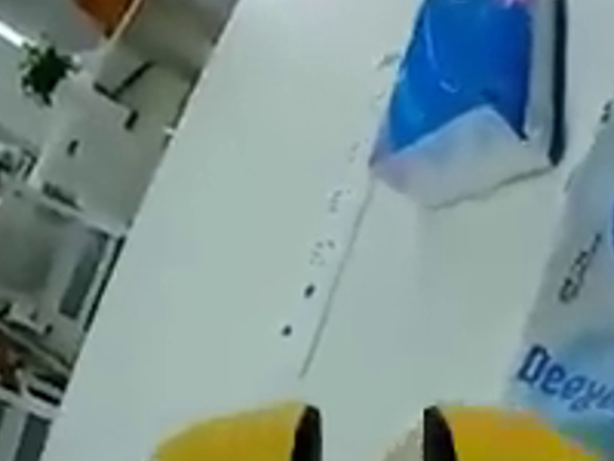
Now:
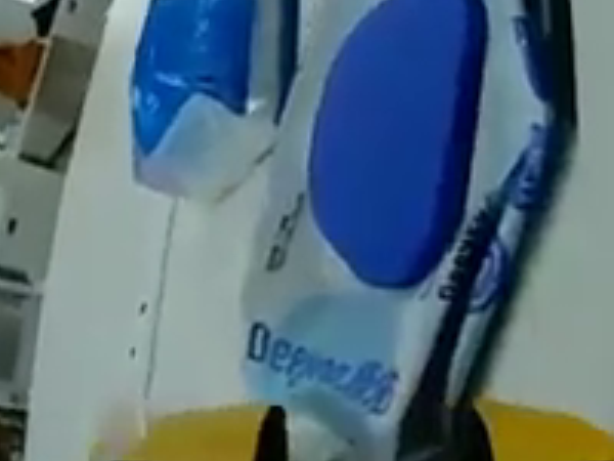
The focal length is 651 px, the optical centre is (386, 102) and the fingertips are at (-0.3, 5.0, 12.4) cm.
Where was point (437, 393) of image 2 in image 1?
out of view
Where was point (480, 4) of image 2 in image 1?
out of view
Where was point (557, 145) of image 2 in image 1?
out of view
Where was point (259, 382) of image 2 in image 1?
[529, 402]
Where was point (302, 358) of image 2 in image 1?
[580, 385]
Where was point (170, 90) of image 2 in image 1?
[444, 94]
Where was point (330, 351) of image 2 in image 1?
out of view
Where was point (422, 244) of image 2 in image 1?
out of view
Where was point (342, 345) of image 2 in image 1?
out of view
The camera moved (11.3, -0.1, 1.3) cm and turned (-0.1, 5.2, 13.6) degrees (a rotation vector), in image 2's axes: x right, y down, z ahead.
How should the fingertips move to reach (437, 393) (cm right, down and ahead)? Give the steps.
In image 1: out of view, so can't triangulate
Depth by eye ≈ 17.7 cm
Right of the camera ≈ 1.5 cm
Down from the camera ≈ 8.5 cm
Offset = (right, down, depth) - fingertips = (1.5, 8.5, 17.7) - (-0.3, 5.0, 12.4) = (1.8, 3.5, 5.3) cm
Between the fingers? no
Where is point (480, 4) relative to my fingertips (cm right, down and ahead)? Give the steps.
In image 1: out of view, so can't triangulate
Depth by eye ≈ 22.0 cm
Right of the camera = (x - centre x) · depth / focal length = (480 - 386) · 22.0 / 651 = 3.2 cm
Down from the camera = (y - centre y) · depth / focal length = (4 - 102) · 22.0 / 651 = -3.3 cm
Offset = (right, down, depth) - fingertips = (3.2, -3.3, 22.0) - (-0.3, 5.0, 12.4) = (3.5, -8.3, 9.6) cm
Between the fingers? no
